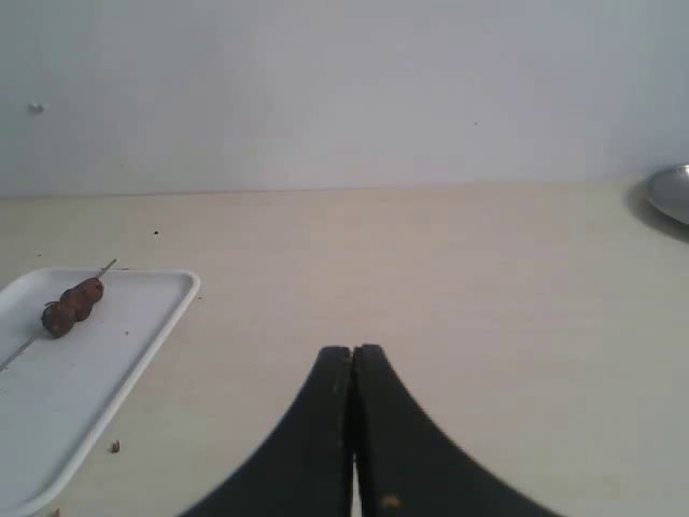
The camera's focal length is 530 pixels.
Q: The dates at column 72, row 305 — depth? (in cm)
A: 45.9
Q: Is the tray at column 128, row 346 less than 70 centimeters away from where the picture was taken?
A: yes
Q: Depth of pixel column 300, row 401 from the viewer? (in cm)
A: 9.2
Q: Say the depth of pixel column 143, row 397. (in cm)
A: 38.7
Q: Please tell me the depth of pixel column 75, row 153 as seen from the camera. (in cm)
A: 70.3
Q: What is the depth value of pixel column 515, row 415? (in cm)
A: 34.4
